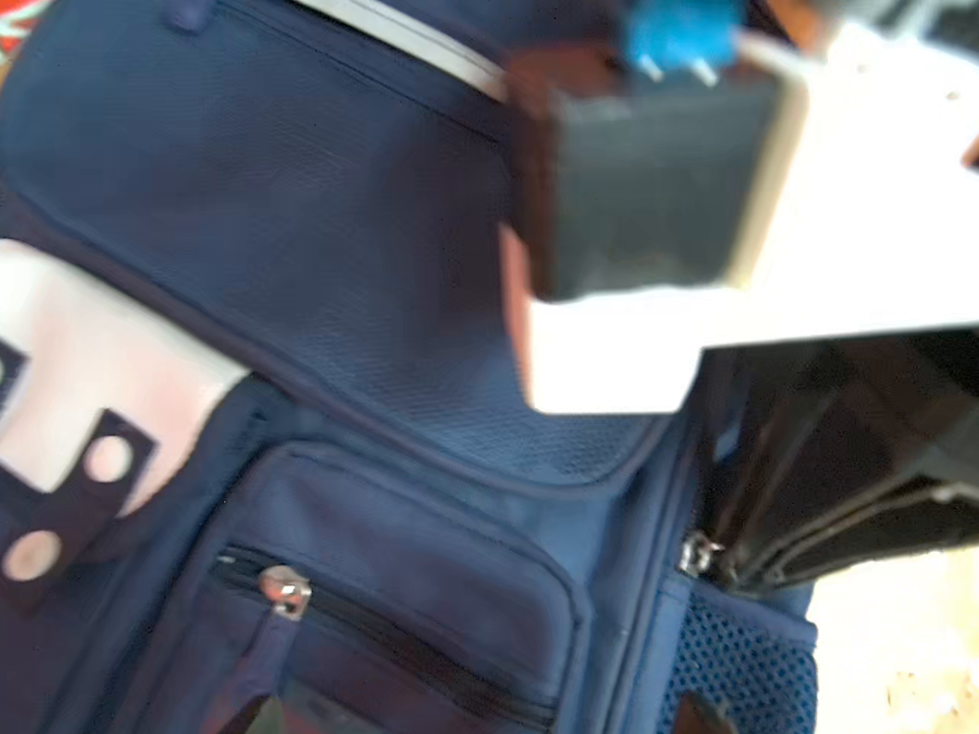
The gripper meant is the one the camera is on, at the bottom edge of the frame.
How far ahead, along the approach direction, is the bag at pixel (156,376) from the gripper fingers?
9.5 cm.

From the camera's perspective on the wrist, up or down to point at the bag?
Up.

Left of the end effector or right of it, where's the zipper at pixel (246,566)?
Left.

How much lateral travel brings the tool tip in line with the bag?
Left by 10.2 cm.

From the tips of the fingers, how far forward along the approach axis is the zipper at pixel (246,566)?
6.3 cm.

